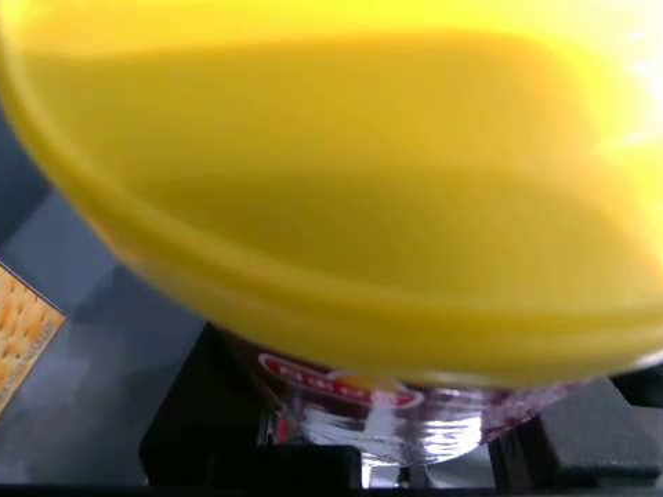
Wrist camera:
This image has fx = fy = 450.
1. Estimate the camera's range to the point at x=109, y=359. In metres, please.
0.204
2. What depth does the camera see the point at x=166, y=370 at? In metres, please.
0.203
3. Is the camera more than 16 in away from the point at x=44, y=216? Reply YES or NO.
NO
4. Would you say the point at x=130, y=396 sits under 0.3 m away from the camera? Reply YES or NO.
YES
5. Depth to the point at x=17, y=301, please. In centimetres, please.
17.4
